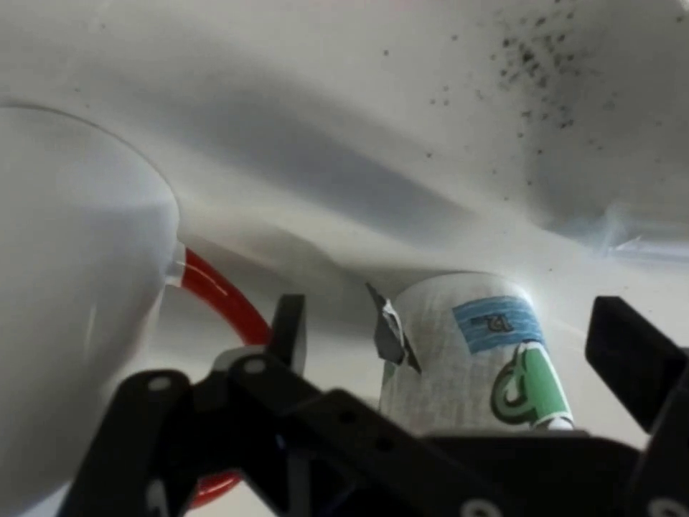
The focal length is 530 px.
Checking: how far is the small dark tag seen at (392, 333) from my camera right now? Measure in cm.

Approximately 17.0 centimetres

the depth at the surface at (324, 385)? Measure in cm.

Approximately 28.9 centimetres

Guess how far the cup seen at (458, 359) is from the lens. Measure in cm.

Approximately 17.8 centimetres

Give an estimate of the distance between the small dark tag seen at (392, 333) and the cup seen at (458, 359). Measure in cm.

Approximately 2.6 centimetres

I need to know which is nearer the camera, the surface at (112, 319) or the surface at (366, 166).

The surface at (112, 319)

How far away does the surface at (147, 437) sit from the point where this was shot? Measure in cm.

Approximately 9.1 centimetres

